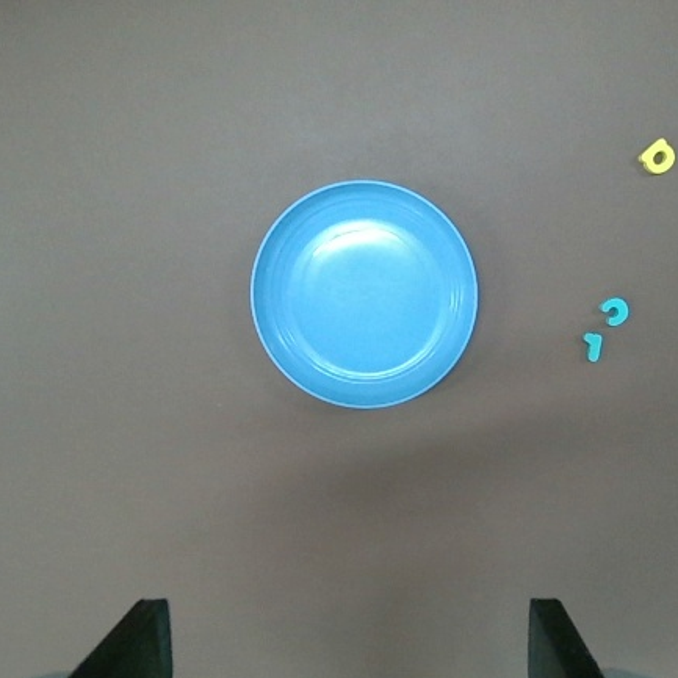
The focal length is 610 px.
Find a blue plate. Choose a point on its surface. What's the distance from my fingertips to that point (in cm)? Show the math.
Where the fingertips would meet: at (352, 612), depth ≈ 16.4 cm
Blue plate: at (365, 290), depth ≈ 54.5 cm
Forward = object depth - fingertip depth = 54.5 - 16.4 = 38.1 cm
Right of the fingertips ≈ -1.2 cm
Down from the fingertips ≈ -14.5 cm
Distance = sqrt(forward^2 + right^2 + down^2) = sqrt(38.1^2 + (-1.2)^2 + (-14.5)^2) = 40.8 cm
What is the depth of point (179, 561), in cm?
61.3
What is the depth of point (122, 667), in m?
0.122
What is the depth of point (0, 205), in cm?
53.8
